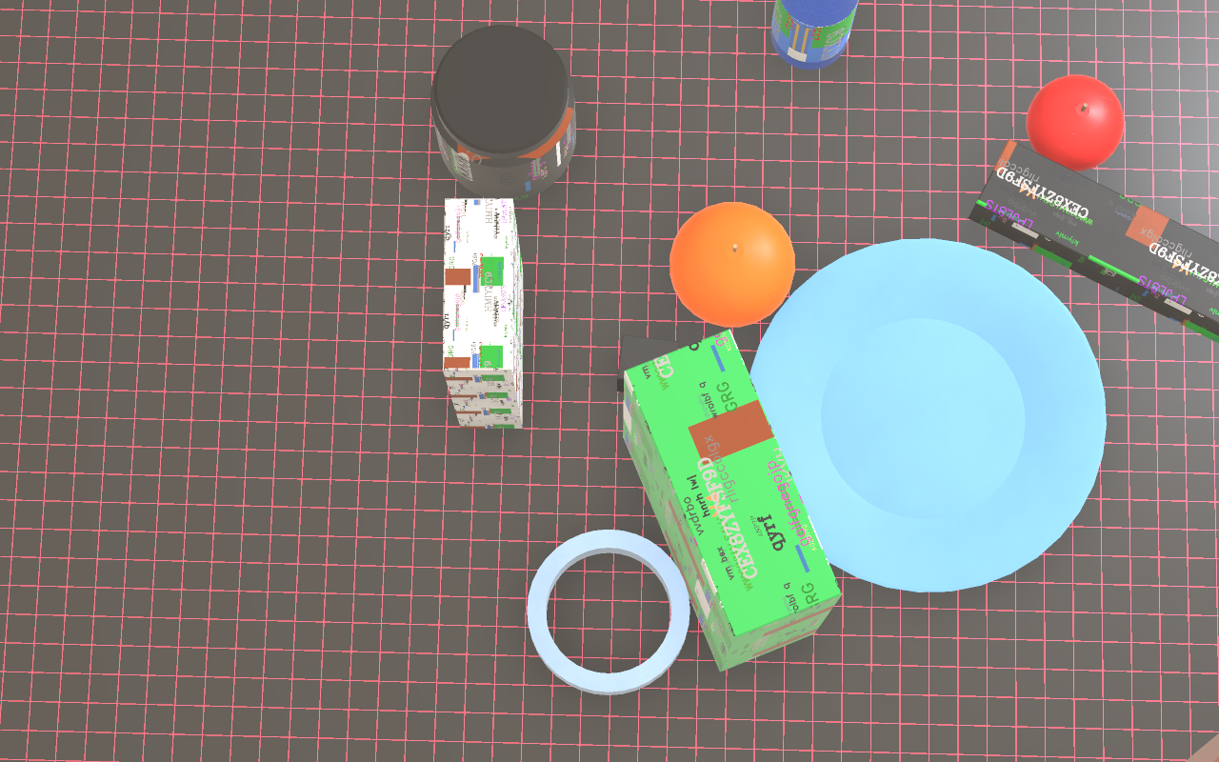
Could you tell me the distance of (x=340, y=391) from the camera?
1.658m

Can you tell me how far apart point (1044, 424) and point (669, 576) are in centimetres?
25.1

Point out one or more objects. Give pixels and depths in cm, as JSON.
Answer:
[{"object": "plate", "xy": [932, 412], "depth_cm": 165.0}]

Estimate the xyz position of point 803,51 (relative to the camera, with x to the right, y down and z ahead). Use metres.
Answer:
(0.121, -0.206, 1.666)

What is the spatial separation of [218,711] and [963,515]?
470 mm

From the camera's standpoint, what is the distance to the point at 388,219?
1.679 metres

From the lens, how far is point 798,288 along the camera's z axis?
5.409ft

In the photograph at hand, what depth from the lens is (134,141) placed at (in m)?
1.690

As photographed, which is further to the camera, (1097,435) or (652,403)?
(1097,435)

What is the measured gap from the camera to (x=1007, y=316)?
165.5 centimetres

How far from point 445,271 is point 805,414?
27.9cm

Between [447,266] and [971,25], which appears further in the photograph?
[971,25]

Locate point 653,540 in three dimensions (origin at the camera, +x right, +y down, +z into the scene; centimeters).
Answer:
(2.7, 9.8, 163.9)

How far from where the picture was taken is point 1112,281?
65.04 inches

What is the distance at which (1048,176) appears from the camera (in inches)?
64.74

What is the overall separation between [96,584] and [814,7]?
560 millimetres

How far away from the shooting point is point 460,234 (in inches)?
58.64
